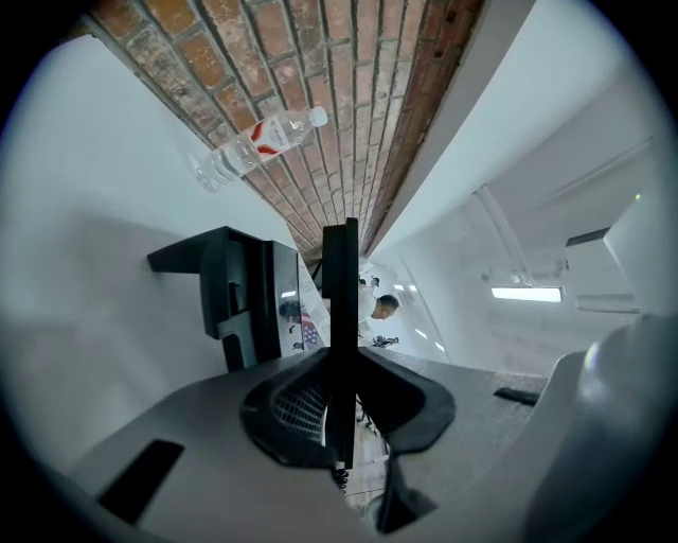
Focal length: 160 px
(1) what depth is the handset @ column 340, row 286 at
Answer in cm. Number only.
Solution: 9.5
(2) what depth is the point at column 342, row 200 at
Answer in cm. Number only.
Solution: 82.2
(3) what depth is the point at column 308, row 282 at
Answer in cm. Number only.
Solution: 45.5
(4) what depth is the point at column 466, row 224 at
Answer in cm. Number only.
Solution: 221.8
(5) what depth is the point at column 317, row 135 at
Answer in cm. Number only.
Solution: 37.2
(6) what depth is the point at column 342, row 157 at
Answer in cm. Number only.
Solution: 50.8
